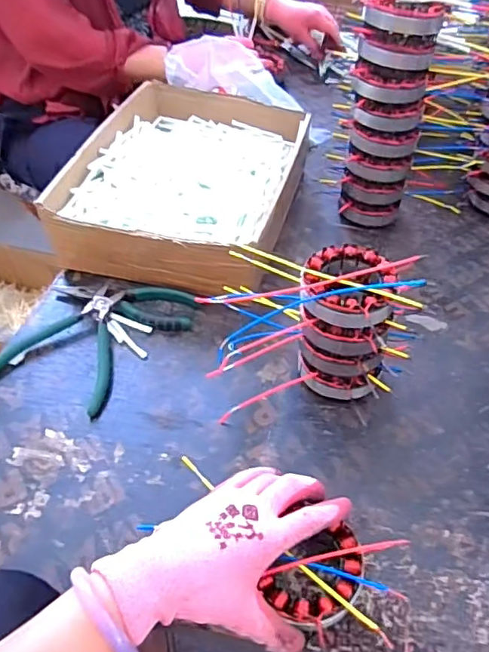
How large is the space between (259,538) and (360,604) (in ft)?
0.37

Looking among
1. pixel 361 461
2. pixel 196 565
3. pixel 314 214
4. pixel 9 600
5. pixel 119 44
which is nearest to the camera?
pixel 196 565

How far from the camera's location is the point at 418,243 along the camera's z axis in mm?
696

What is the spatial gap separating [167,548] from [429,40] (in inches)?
21.95

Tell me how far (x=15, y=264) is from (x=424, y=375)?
0.94 m

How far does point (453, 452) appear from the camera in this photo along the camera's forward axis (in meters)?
0.49

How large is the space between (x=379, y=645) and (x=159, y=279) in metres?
0.43

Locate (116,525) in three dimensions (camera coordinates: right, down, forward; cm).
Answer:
(-10.2, 16.6, 46.0)

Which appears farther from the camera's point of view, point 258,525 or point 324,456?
point 324,456

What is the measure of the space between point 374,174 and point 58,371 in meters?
0.43

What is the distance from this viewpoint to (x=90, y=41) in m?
0.84

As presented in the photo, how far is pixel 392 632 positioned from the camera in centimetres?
39.2

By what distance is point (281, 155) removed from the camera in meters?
0.75

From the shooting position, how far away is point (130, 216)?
61.9cm

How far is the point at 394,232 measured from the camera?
71.7cm

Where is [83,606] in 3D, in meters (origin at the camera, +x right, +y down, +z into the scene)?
(-0.092, 0.165, 0.329)

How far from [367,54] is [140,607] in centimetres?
57.0

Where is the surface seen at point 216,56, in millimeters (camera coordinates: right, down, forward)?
(-33, -376, 775)

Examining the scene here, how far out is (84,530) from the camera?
0.46 m

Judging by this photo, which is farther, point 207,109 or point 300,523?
point 207,109

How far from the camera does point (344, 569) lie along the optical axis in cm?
39.8

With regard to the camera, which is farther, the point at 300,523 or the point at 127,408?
the point at 127,408

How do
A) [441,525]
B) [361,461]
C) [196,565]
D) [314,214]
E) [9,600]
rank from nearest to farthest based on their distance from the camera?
[196,565] → [9,600] → [441,525] → [361,461] → [314,214]
